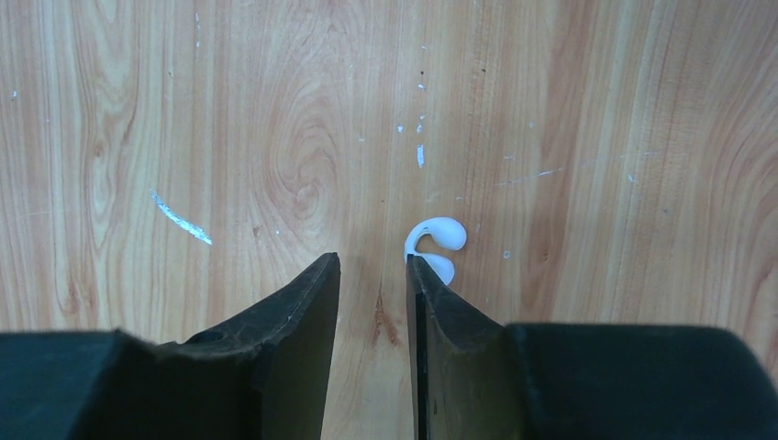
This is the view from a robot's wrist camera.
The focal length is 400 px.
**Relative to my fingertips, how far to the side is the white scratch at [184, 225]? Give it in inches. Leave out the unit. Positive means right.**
-3.2

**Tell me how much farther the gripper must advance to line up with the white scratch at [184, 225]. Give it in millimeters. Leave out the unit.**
25

